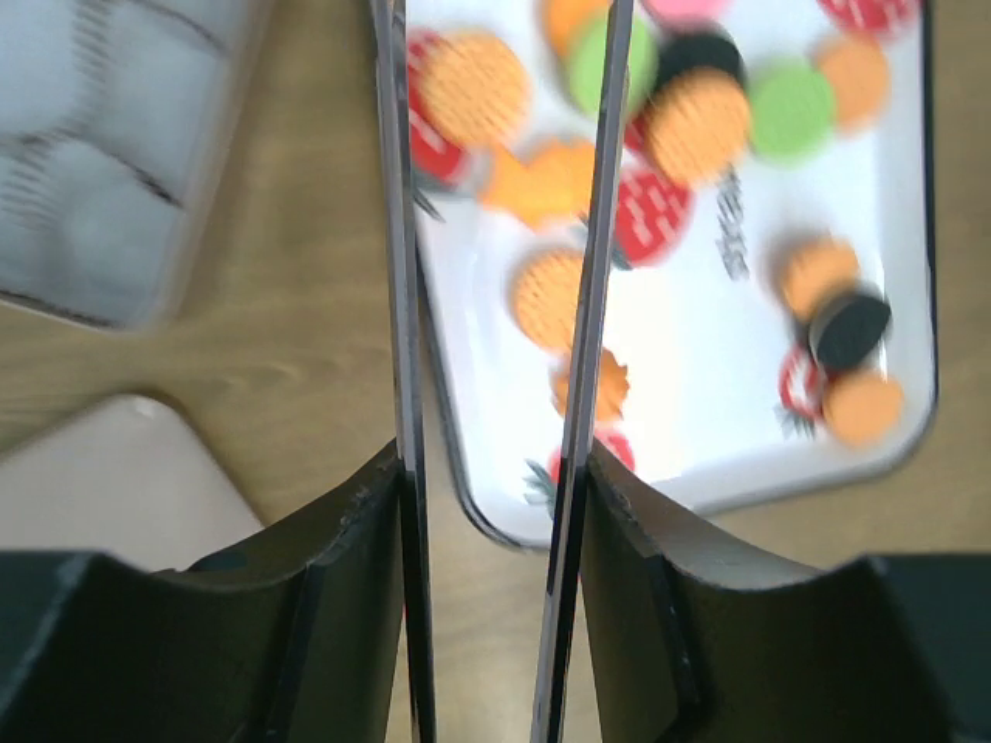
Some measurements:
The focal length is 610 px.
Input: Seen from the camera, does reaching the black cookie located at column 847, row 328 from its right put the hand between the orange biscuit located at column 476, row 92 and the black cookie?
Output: no
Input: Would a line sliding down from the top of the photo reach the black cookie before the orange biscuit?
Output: no
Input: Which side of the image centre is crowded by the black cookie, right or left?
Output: right
